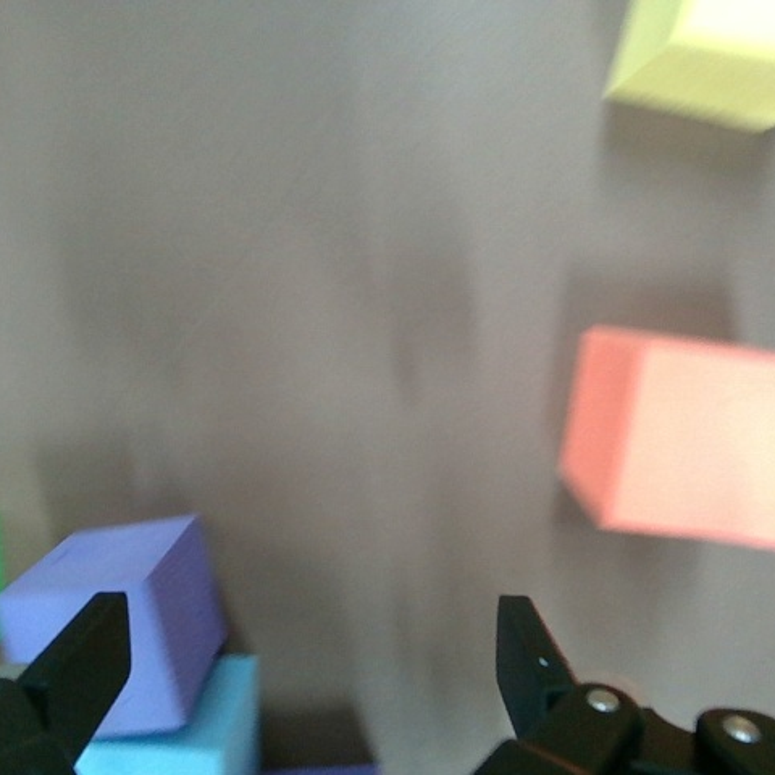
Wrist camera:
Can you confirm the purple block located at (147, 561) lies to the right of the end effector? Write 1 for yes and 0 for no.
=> 0
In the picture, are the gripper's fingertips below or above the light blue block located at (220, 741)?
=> Above.
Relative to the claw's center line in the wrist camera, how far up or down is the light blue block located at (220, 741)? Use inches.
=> Down by 3.1 in.
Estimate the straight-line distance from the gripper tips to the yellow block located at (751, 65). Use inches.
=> Around 8.0 in.
